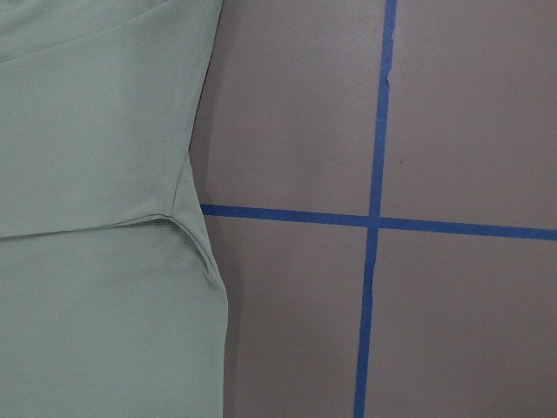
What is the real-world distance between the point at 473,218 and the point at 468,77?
0.130 m

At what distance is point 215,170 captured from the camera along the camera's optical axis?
37.4 cm

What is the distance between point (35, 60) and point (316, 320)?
35.8 centimetres

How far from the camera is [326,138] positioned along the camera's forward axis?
0.372m

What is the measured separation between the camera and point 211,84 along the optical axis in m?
0.376

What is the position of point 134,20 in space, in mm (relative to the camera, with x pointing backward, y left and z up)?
(-378, 136, 176)

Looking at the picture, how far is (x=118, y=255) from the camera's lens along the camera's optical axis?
0.372 m

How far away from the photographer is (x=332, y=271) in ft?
1.214

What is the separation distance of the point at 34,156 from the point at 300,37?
27.1 centimetres

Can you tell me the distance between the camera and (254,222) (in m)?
0.373

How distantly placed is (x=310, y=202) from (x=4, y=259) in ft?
0.945

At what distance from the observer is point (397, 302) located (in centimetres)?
36.8

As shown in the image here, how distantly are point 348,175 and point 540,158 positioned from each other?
17.6 cm

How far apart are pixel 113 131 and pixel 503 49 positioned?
369 millimetres

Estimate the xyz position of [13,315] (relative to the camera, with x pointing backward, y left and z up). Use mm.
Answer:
(-373, 247, -100)

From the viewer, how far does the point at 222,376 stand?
365mm

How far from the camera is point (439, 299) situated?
36.8 cm

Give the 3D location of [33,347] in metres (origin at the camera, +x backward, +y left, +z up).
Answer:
(-0.372, 0.228, -0.129)
